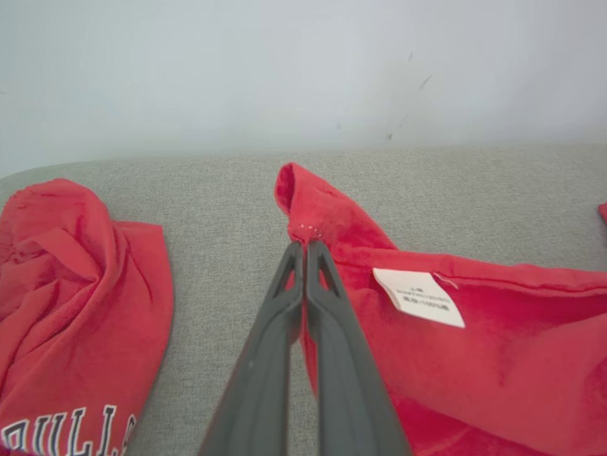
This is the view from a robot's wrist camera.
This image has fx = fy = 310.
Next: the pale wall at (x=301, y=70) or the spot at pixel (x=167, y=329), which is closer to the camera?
the spot at pixel (x=167, y=329)
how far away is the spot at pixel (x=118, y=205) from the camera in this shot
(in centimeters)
It's 24.9 centimeters away.
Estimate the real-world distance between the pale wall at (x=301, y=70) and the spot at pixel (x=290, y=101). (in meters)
That's roughly 0.045 meters.
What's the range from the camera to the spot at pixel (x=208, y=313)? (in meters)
0.190 meters.
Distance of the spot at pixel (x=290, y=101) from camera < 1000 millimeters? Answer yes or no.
yes
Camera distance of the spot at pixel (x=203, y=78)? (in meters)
About 0.382 meters from the camera.
